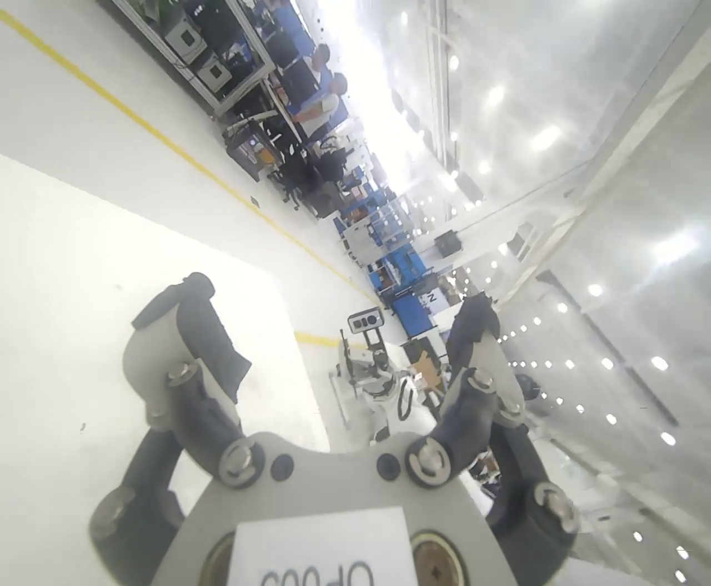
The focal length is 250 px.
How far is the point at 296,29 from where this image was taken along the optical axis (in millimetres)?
2870

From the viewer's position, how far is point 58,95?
1.24 m

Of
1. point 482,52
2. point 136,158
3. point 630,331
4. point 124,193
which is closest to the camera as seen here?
point 124,193

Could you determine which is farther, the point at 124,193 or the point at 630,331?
the point at 630,331

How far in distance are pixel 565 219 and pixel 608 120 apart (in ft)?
4.74

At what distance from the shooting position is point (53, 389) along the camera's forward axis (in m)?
0.28

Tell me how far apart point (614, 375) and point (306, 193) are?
628.3cm

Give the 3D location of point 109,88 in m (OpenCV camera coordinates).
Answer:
(-1.474, -1.287, 1.571)

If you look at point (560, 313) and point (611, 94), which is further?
point (560, 313)

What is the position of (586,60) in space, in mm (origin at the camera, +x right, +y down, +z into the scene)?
(3388, -3191, 3423)

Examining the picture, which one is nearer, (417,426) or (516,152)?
(417,426)

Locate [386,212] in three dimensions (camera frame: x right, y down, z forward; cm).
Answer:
(112.9, -198.6, 621.0)

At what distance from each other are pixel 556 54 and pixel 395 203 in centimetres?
343.8

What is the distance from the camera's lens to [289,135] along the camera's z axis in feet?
9.83

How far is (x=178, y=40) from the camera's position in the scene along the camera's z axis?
2.19 meters

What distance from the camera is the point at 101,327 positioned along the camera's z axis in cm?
34.9

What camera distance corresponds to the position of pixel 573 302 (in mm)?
4880

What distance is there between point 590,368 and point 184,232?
22.934ft

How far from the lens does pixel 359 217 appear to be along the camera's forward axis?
20.925 ft

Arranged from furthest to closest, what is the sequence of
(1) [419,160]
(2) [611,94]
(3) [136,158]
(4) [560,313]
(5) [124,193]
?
(1) [419,160] → (4) [560,313] → (2) [611,94] → (3) [136,158] → (5) [124,193]

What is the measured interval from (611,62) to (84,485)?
578.6cm

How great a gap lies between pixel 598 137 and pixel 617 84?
66.5 centimetres

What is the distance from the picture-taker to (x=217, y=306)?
56.1 cm
